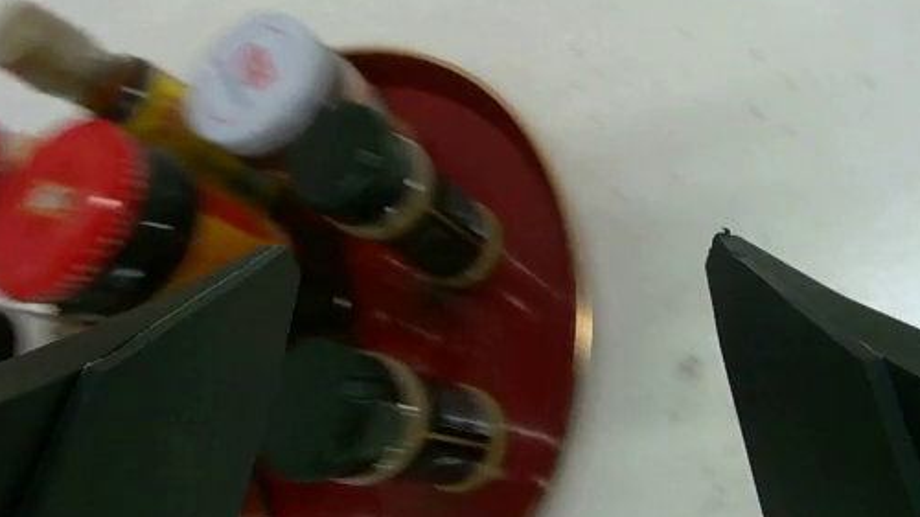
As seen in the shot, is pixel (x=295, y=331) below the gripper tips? yes
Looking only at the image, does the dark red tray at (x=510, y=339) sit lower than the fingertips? yes
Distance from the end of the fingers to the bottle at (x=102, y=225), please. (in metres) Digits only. 0.153
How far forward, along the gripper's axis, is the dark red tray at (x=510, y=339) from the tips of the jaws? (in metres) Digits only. 0.059
